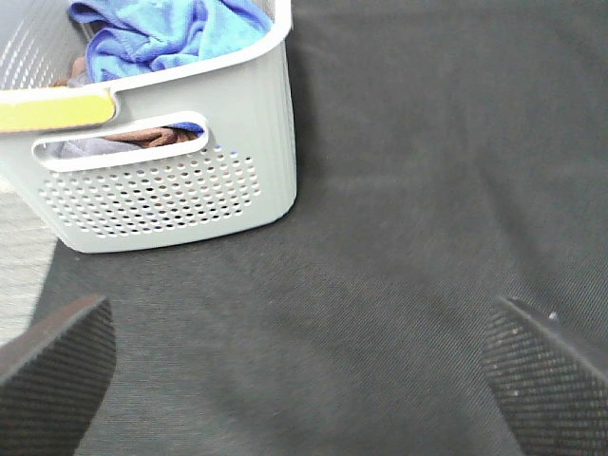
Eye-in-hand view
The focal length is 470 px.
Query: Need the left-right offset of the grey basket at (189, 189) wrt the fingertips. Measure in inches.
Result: I'd say 3.5 inches to the left.
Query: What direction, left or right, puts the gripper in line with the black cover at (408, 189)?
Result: Right, judging by the image.
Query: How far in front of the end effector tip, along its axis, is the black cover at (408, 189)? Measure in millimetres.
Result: That'd be 338 millimetres.
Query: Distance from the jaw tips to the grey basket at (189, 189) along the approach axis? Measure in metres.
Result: 0.261 metres or so.
